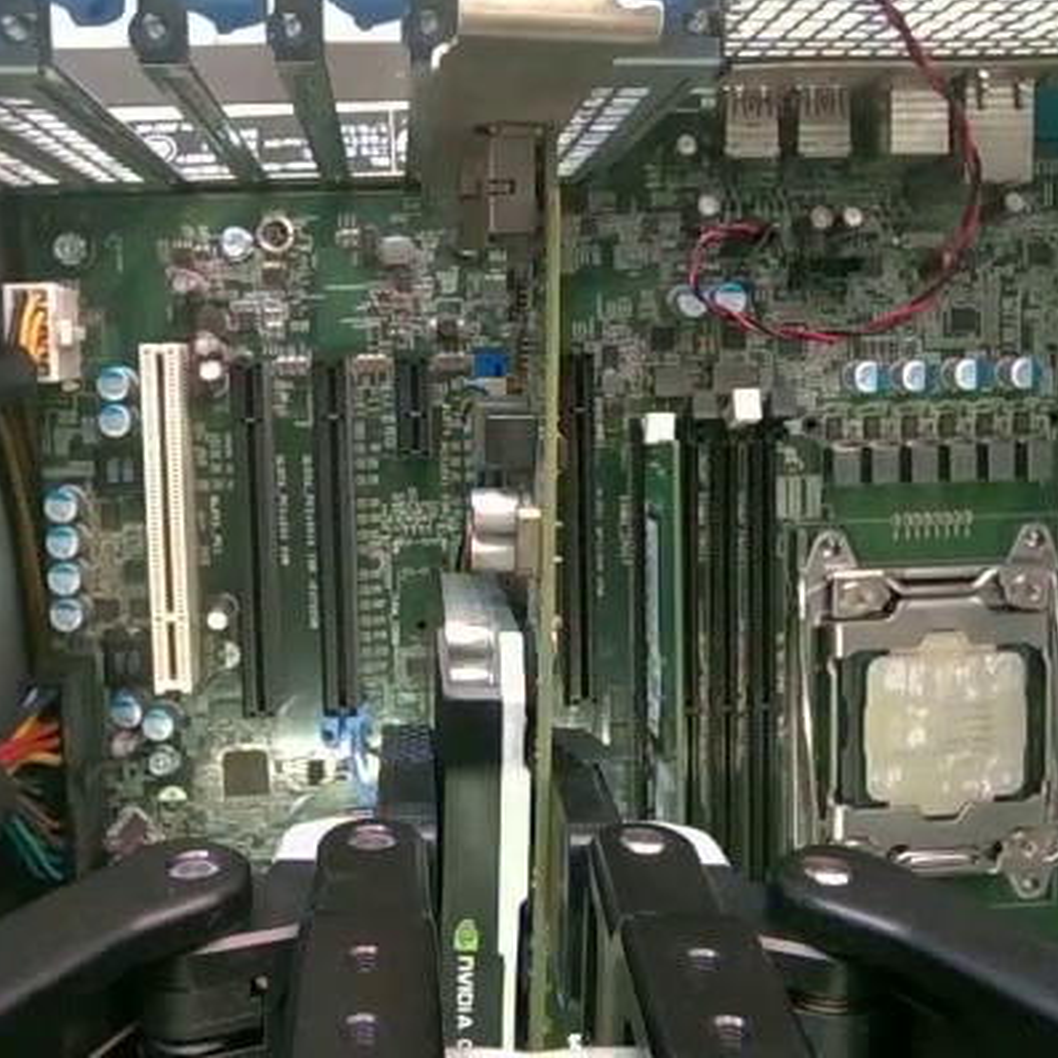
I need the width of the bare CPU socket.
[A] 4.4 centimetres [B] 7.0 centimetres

A

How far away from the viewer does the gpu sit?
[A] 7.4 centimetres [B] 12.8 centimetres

B

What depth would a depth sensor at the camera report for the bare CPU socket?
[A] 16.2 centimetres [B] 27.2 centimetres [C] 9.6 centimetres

B

